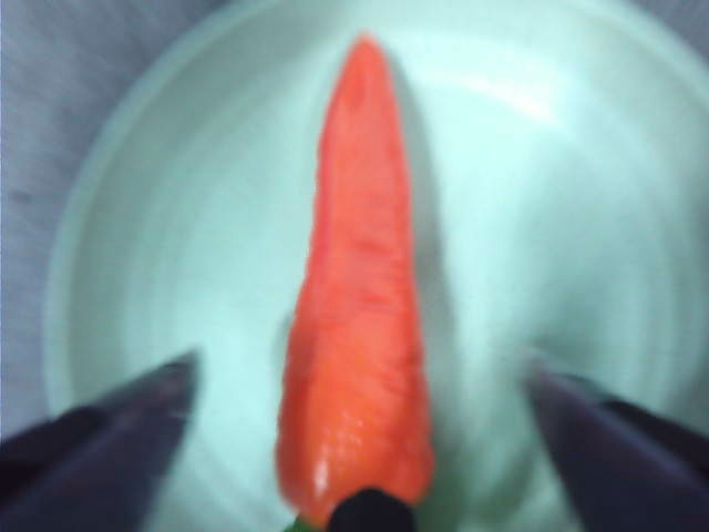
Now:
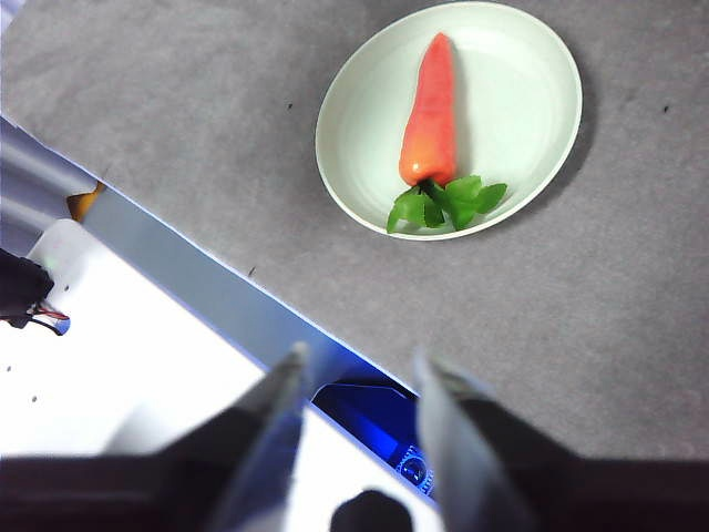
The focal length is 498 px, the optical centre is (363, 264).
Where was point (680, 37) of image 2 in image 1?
out of view
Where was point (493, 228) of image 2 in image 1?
out of view
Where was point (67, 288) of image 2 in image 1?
out of view
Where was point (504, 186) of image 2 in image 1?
out of view
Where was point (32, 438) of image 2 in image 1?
out of view
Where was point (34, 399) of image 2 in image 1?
out of view
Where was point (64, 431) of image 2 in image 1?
out of view
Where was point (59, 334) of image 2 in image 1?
out of view
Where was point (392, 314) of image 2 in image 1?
out of view
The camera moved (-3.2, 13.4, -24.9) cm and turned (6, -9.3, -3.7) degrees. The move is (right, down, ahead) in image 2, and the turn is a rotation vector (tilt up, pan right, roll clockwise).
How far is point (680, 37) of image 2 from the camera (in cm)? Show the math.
Same point in image 1: out of view, so can't triangulate
Estimated depth ≈ 35.7 cm
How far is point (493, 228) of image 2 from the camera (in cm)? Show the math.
Same point in image 1: out of view, so can't triangulate
Estimated depth ≈ 36.3 cm
